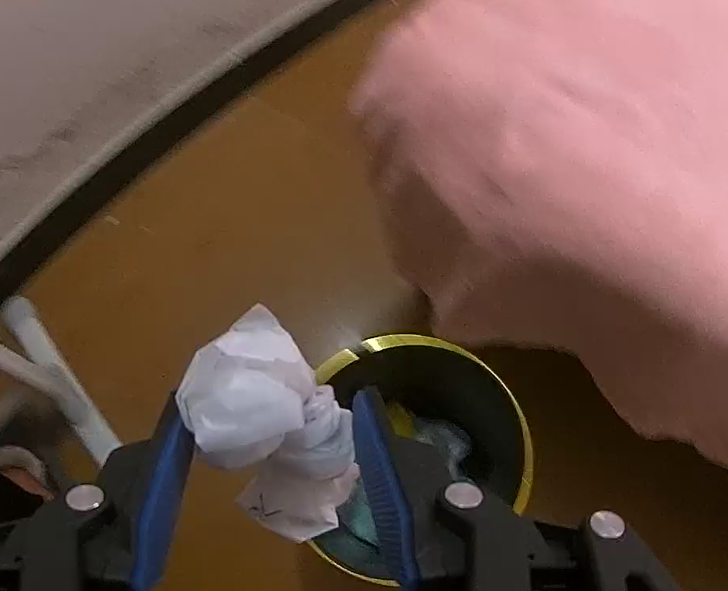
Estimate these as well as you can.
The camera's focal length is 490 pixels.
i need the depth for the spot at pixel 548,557 approximately 0.072 metres
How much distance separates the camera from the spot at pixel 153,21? approximately 0.708 metres
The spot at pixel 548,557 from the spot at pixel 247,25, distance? approximately 1.046 metres
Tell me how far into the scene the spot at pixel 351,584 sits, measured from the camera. approximately 0.577 metres
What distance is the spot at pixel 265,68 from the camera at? approximately 0.985 metres
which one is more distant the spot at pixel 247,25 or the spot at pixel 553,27 the spot at pixel 247,25
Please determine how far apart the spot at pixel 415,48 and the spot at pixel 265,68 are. approximately 0.674 metres
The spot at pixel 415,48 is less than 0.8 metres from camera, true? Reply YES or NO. YES
